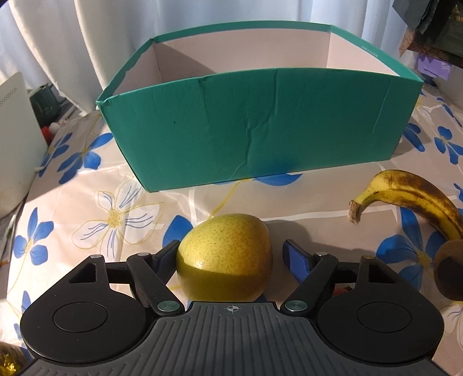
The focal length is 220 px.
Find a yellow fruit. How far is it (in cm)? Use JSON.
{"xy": [224, 257], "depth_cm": 10.9}
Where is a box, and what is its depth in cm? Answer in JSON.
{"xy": [214, 103], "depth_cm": 13.8}
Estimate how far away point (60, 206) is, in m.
0.212
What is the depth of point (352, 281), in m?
0.082
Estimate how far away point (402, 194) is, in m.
0.157
